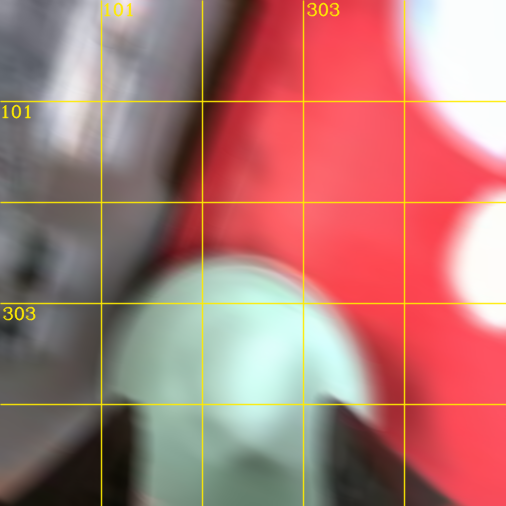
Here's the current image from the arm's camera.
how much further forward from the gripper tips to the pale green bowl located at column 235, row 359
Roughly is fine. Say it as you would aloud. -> One hundred twenty-four millimetres.
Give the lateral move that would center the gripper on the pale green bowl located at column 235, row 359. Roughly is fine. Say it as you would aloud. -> Right two millimetres.
